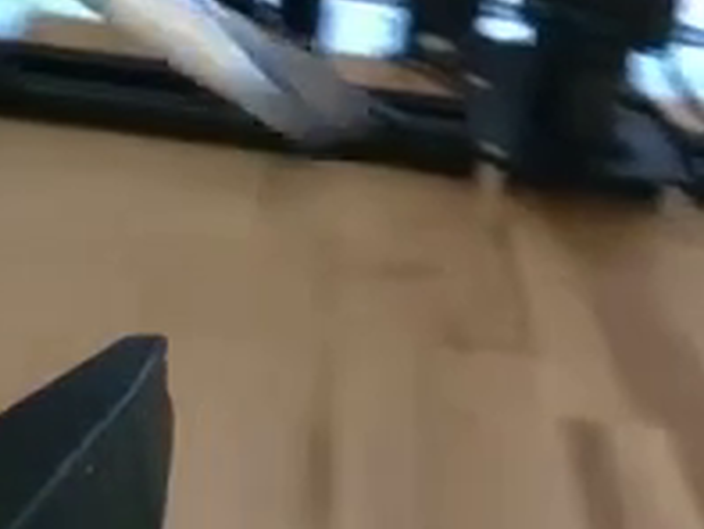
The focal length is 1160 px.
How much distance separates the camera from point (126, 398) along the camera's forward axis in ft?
0.29

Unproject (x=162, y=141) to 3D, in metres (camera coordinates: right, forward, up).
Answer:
(-0.105, 0.640, 0.069)

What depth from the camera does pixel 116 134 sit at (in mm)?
636

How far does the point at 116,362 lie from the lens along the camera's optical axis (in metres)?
0.10

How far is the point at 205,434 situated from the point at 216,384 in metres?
0.03

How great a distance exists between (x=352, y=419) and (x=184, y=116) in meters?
0.26

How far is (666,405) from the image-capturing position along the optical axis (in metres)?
0.48

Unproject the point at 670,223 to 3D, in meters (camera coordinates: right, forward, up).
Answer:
(0.177, 0.641, 0.024)

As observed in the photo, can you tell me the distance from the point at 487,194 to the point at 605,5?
0.12 metres

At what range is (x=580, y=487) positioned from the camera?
431 millimetres

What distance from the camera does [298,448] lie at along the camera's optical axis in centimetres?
42.9

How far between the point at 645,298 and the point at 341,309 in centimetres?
15.3

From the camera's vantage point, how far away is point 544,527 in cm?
40.9

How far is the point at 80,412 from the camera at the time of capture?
0.09 meters

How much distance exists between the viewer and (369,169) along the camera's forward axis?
646 mm

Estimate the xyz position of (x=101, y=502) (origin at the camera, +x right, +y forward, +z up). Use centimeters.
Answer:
(-1.8, 8.5, -1.7)

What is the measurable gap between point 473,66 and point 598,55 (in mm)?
124

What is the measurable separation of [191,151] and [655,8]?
0.857ft
